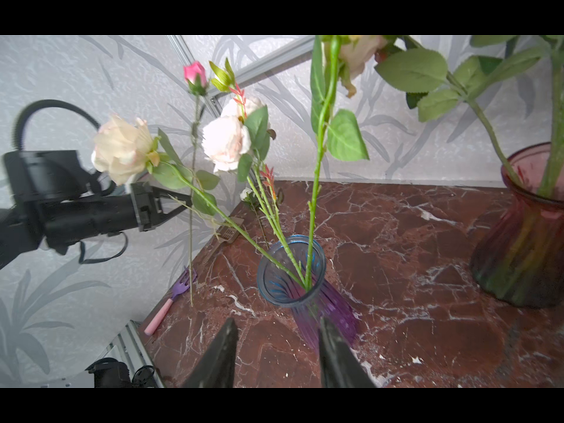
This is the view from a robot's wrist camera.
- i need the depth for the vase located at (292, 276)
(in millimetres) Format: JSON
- {"answer_mm": 308}
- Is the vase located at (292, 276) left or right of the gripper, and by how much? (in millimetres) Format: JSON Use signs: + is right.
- {"right_mm": 31}
